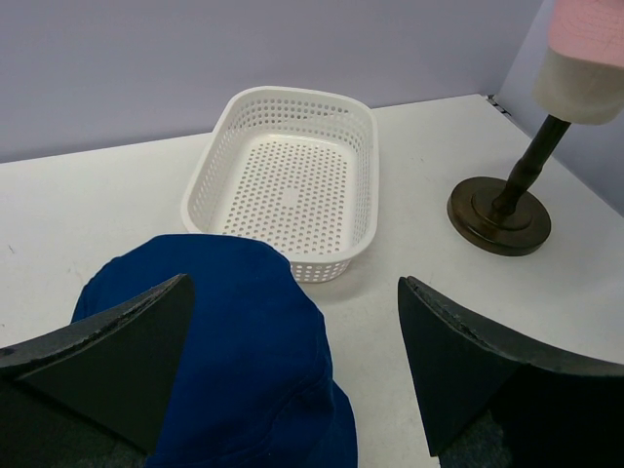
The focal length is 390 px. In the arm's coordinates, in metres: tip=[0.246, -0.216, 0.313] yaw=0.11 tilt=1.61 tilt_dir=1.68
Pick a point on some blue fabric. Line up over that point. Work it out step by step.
Blue fabric: at (256, 400)
Going straight down, the gripper lands at: (288, 359)
Error right in the image ~ -0.015 m
Error up in the image ~ -0.023 m
Image right, in the arm's axes = (cos(yaw), sin(yaw)) = (cos(0.11), sin(0.11)) = (0.994, 0.110)
Image up, in the arm's axes = (-sin(yaw), cos(yaw)) = (-0.110, 0.994)
Move = error right * image right + error up * image up = -0.015 * (0.994, 0.110) + (-0.023) * (-0.110, 0.994) = (-0.012, -0.025) m
New position = tip + move = (0.246, -0.216) + (-0.012, -0.025) = (0.234, -0.241) m
Length of the move = sqrt((-0.012)**2 + (-0.025)**2) = 0.028 m
Lined up to begin with (within 0.02 m)? 0.028 >= 0.02, so no
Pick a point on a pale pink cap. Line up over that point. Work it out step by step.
Pale pink cap: at (586, 26)
Going straight down, the gripper lands at: (288, 359)
Error right in the image ~ 0.220 m
Error up in the image ~ 0.244 m
Image right, in the arm's axes = (cos(yaw), sin(yaw)) = (cos(0.11), sin(0.11)) = (0.994, 0.110)
Image up, in the arm's axes = (-sin(yaw), cos(yaw)) = (-0.110, 0.994)
Move = error right * image right + error up * image up = 0.220 * (0.994, 0.110) + 0.244 * (-0.110, 0.994) = (0.192, 0.267) m
New position = tip + move = (0.246, -0.216) + (0.192, 0.267) = (0.438, 0.051) m
Length of the move = sqrt(0.192**2 + 0.267**2) = 0.329 m
Lined up to begin with (within 0.02 m)? 0.329 >= 0.02, so no
